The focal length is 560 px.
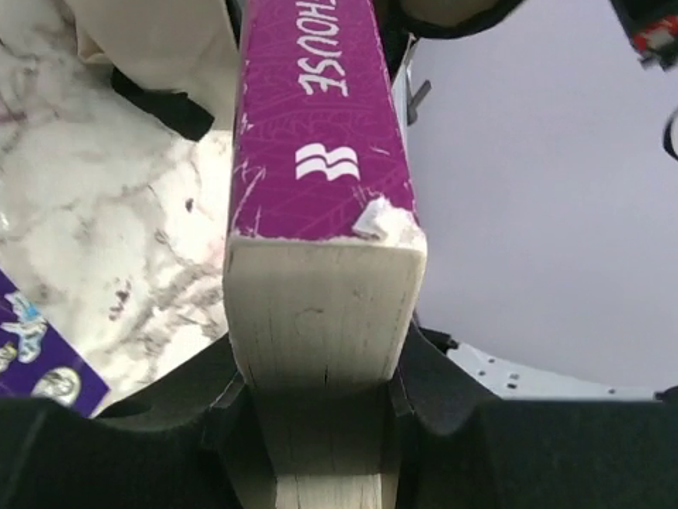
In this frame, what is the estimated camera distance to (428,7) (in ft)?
1.149

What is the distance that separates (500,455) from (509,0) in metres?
0.347

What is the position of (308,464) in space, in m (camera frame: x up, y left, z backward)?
(-0.039, 0.006, -0.104)

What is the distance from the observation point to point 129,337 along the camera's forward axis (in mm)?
365

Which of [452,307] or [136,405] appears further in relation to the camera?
[452,307]

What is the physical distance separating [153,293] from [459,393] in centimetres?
33.1

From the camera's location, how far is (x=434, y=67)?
2.531 feet

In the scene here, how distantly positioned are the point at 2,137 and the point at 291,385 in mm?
250

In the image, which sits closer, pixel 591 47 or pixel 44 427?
pixel 44 427

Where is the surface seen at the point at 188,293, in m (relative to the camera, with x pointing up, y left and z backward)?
(-0.028, 0.110, -0.412)

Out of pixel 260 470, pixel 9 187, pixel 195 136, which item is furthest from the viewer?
pixel 195 136

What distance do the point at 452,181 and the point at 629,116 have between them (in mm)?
248

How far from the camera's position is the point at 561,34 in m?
0.693

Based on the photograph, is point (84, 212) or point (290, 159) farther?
point (84, 212)

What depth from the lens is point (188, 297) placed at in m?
0.413

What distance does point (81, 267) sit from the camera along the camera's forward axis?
322mm

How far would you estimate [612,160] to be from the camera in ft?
2.323

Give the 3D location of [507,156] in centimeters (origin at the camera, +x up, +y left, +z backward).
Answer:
(13.8, -23.8, -76.7)

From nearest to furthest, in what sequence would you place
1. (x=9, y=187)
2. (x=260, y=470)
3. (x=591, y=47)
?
(x=260, y=470)
(x=9, y=187)
(x=591, y=47)

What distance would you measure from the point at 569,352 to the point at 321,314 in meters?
0.820

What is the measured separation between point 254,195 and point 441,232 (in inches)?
31.35

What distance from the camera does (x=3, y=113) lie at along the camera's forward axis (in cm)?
26.4

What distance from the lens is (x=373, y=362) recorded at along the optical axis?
0.081 metres
